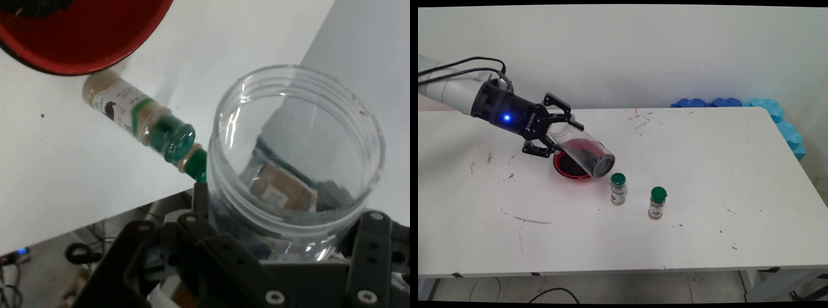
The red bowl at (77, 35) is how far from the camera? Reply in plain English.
In camera coordinates, the red bowl at (77, 35) has a depth of 0.257 m.
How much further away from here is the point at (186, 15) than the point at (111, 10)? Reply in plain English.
The distance from the camera to the point at (186, 15) minus the distance to the point at (111, 10) comes out to 0.129 m.
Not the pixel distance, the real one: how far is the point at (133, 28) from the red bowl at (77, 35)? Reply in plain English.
Straight-line distance, the point at (133, 28) to the red bowl at (77, 35): 0.038 m.
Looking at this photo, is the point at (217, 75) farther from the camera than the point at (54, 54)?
Yes
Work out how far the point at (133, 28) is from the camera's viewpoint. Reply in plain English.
Seen from the camera, the point at (133, 28) lies at a depth of 0.272 m.
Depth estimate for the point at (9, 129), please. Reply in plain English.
The range from the camera to the point at (9, 129) is 0.301 m.
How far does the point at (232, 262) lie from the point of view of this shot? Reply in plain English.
The point at (232, 262) is at a depth of 0.105 m.
